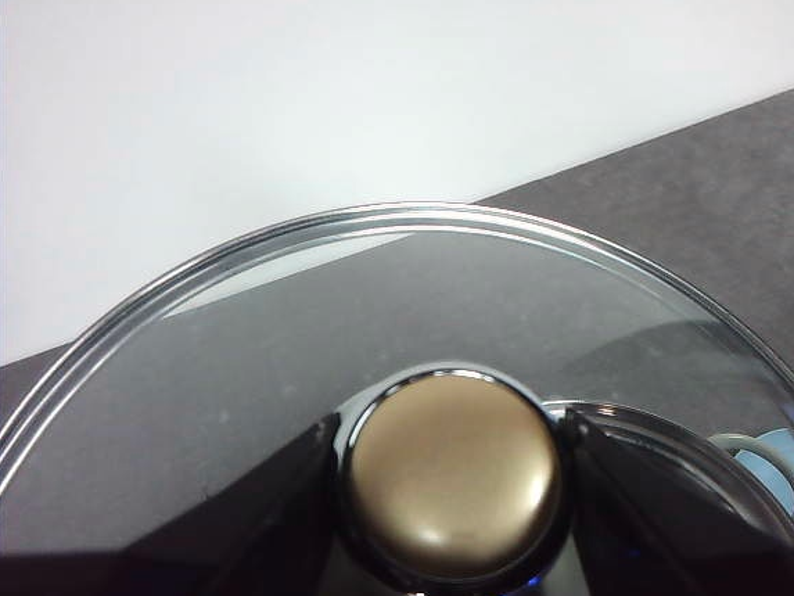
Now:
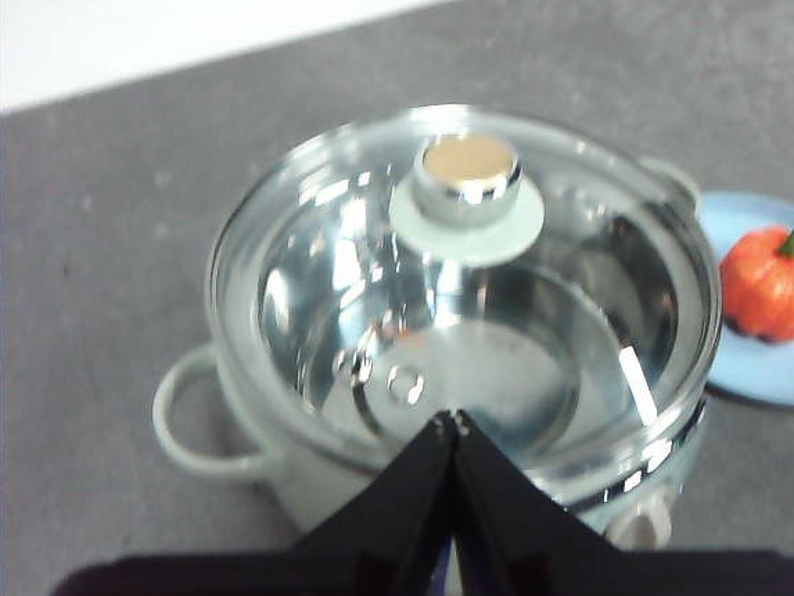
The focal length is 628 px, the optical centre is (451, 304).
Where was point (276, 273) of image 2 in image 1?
hidden
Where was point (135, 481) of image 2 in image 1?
out of view
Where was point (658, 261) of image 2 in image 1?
hidden
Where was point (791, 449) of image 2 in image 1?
out of view
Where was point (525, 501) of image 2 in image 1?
on the gripper
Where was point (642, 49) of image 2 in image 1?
[729, 232]
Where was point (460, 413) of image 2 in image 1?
on the gripper
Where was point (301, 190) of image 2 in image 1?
hidden
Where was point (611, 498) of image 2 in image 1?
out of view
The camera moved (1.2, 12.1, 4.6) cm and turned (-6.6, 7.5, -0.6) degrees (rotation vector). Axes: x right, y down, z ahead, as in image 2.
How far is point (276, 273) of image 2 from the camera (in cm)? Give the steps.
Match in image 1: hidden, so can't triangulate
Depth ≈ 32.4 cm
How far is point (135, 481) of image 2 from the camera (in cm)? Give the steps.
Match in image 1: out of view, so can't triangulate
Depth ≈ 37.7 cm
